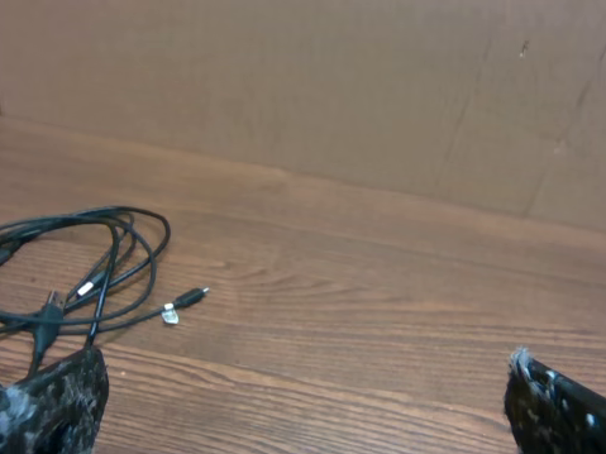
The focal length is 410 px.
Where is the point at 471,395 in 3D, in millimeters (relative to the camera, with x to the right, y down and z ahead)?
(128, 128, 307)

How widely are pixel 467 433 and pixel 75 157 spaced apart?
1.799 ft

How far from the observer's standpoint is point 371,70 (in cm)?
54.1

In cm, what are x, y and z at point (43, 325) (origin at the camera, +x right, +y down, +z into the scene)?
(-18.2, 6.9, 29.0)

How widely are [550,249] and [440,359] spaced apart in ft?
1.00

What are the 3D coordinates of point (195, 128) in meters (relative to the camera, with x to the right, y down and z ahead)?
(-0.156, -0.144, 0.602)

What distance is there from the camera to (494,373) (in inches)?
12.99

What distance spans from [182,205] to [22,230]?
15.8 cm

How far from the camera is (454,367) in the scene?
33.0 centimetres

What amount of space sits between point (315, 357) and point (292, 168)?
355 mm

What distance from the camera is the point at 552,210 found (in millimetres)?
612

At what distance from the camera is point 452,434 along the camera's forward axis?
0.28 metres

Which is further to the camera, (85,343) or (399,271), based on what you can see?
(399,271)

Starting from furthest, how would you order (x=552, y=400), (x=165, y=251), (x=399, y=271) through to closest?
(x=399, y=271)
(x=165, y=251)
(x=552, y=400)

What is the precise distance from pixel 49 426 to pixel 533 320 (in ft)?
1.40

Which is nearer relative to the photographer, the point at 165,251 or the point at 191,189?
the point at 165,251

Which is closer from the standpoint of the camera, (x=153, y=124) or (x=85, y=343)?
(x=85, y=343)

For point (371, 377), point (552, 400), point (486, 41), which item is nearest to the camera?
point (552, 400)

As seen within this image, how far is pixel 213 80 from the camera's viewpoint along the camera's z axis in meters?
0.57

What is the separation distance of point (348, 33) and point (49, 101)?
44.0 centimetres

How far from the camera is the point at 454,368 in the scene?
32.9 cm

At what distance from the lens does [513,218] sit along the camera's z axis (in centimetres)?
60.3

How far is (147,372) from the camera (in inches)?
11.11
